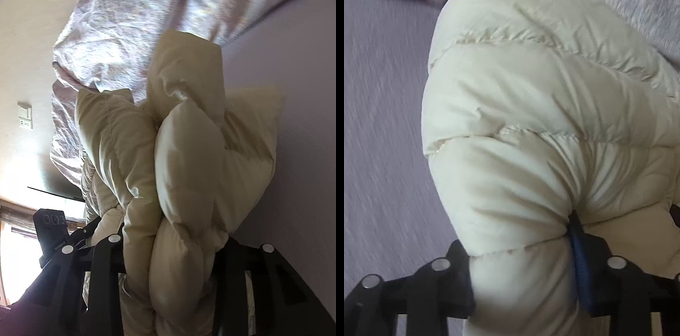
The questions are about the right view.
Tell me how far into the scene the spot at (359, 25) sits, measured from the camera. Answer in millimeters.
~152 mm

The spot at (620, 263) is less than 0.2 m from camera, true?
yes

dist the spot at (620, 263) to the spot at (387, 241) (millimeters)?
~118 mm

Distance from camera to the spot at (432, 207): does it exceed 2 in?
yes

